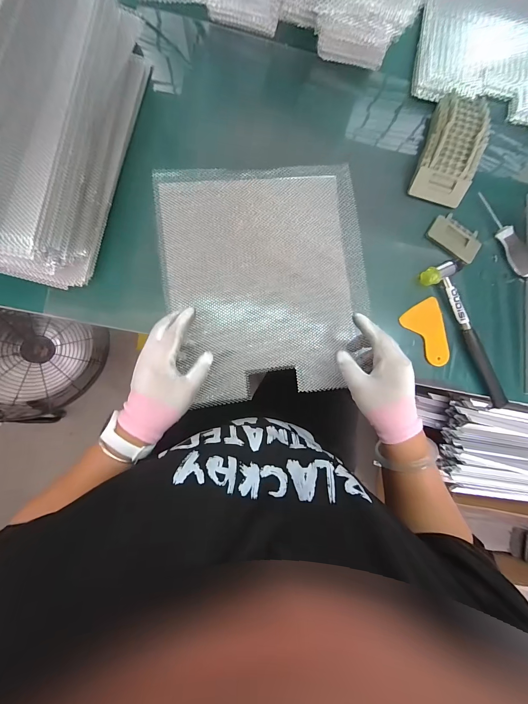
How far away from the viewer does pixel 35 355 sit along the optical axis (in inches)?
32.46

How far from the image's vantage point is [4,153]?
0.945 ft

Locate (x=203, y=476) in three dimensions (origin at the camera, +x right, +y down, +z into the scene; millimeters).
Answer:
(-55, 114, 268)

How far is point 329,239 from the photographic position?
0.42m

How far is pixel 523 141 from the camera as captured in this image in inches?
41.46

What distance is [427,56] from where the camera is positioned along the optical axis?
47.1cm

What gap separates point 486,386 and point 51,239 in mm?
626

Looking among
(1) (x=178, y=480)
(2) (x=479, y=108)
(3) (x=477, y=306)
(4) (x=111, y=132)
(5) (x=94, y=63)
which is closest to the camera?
(1) (x=178, y=480)

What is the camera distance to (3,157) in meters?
0.29

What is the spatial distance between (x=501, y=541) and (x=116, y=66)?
1.41 metres

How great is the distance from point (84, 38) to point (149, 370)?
0.38 m

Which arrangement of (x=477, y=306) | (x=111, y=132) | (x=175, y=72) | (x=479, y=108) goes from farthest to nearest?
(x=175, y=72)
(x=477, y=306)
(x=479, y=108)
(x=111, y=132)

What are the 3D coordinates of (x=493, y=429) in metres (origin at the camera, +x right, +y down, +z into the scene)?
(0.490, 0.165, 0.623)

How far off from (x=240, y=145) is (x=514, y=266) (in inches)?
23.48

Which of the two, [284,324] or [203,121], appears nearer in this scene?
[284,324]

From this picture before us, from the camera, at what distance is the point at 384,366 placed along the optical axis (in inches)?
14.04

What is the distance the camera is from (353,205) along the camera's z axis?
41.3cm

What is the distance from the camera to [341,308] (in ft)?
1.38

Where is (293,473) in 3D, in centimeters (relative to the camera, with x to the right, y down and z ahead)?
(3.1, 12.8, 30.6)

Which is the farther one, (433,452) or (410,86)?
(410,86)

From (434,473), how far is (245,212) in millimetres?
436

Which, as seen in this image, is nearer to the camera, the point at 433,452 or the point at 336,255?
the point at 433,452
